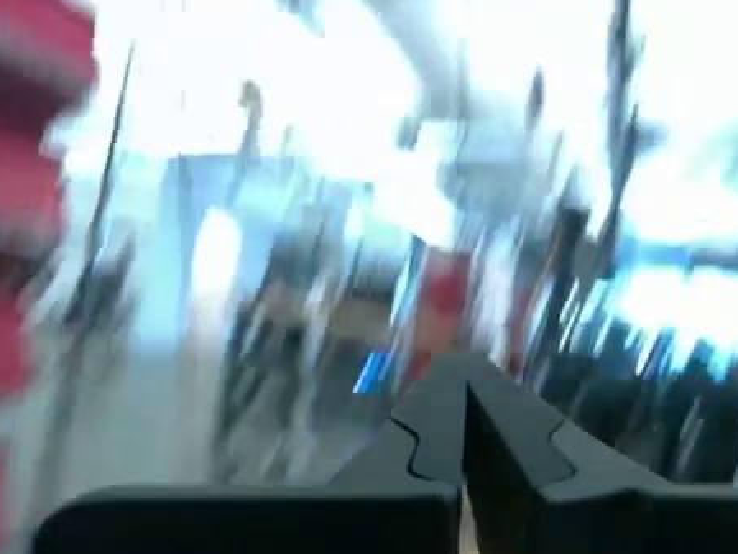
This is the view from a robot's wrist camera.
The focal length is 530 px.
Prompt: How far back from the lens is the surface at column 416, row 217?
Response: ~10.5 ft

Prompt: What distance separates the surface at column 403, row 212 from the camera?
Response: ~10.4 ft

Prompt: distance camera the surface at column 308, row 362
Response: ~9.7 ft

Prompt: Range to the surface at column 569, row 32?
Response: ~10.1 ft

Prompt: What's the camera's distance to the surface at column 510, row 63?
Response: ~10.3 ft

